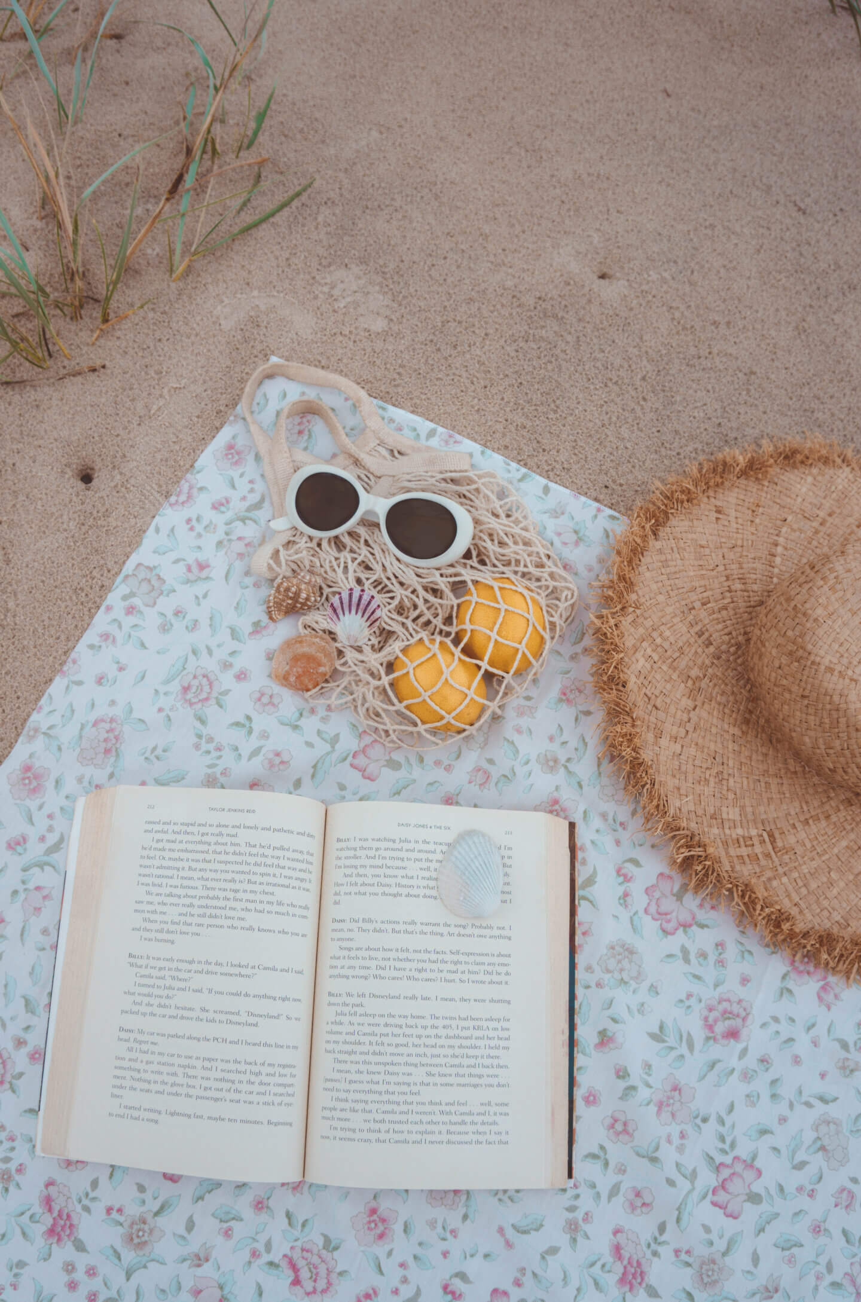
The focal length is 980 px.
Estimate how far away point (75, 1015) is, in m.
0.591
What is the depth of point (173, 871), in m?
0.602
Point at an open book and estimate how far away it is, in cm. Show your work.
Location: (307, 993)
Edge pixels: (60, 962), (564, 1025)
Span in the image = sqrt((564 - 60)^2 + (1025 - 962)^2) = 508 px
Physical span ≈ 30.3 cm
Distance = focal length * physical span / span in the image = 980 * 30.3 / 508 = 58.5 cm
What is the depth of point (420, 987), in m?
0.586
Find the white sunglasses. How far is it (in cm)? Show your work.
Location: (395, 517)
Edge pixels: (286, 494), (470, 538)
Span in the image = sqrt((470 - 286)^2 + (538 - 494)^2) = 189 px
Physical span ≈ 12.6 cm
Distance = focal length * physical span / span in the image = 980 * 12.6 / 189 = 65.3 cm
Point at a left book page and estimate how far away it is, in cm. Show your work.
Location: (185, 982)
Edge pixels: (165, 1169), (205, 791)
Span in the image = sqrt((205 - 165)^2 + (1169 - 791)^2) = 380 px
Physical span ≈ 22.8 cm
Distance = focal length * physical span / span in the image = 980 * 22.8 / 380 = 58.8 cm
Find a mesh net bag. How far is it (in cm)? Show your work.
Location: (420, 610)
Edge pixels: (276, 362), (500, 711)
Span in the image = sqrt((500 - 276)^2 + (711 - 362)^2) = 415 px
Physical span ≈ 27.6 cm
Distance = focal length * physical span / span in the image = 980 * 27.6 / 415 = 65.2 cm
